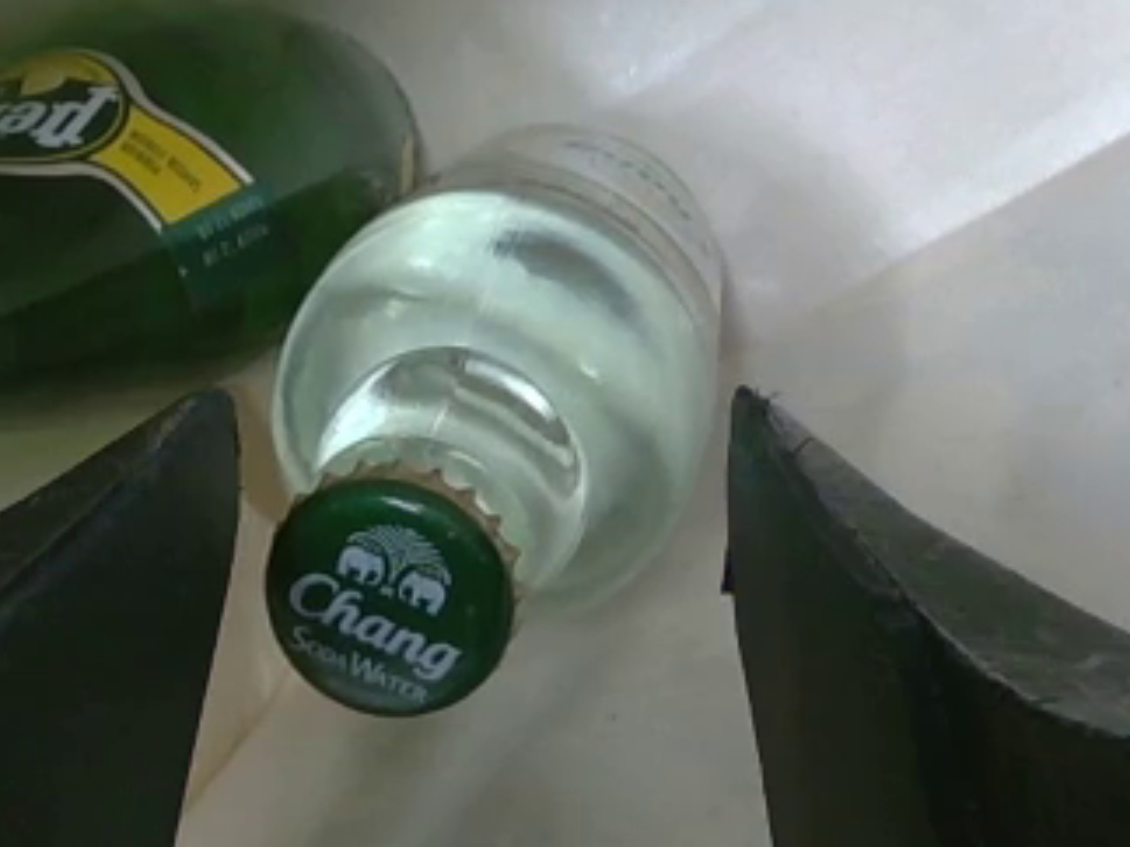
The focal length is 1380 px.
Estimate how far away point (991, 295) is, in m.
0.266
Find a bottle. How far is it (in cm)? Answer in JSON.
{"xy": [491, 400], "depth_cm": 16.8}
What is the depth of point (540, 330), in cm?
18.2
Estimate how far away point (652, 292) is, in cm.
19.9
